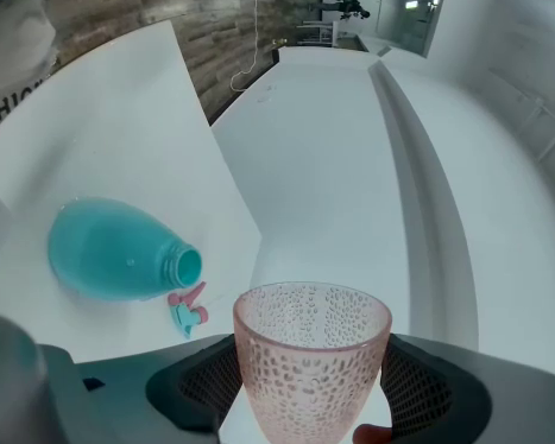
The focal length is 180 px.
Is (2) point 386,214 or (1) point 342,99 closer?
(2) point 386,214

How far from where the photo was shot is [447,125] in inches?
32.43

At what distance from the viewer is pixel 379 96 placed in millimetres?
1406

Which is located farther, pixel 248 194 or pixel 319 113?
pixel 319 113

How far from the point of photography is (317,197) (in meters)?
0.799

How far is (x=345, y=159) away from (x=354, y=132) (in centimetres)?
31.8

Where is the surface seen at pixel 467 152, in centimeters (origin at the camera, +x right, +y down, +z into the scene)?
(104.3, -45.0, 66.0)

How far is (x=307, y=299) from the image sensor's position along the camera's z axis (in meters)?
0.099

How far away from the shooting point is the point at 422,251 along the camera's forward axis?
575 mm

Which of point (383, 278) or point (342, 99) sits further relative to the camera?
point (342, 99)

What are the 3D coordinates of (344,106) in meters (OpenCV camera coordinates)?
(0.500, -0.963, 1.293)

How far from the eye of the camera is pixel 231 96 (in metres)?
1.617

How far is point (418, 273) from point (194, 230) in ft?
2.412

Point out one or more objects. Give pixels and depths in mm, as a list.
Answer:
- pink dimpled cup (311, 362): 44 mm

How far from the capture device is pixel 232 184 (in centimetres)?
42.6

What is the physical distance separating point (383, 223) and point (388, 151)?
1.807 feet

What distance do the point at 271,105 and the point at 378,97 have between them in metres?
0.996

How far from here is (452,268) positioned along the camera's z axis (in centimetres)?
45.2
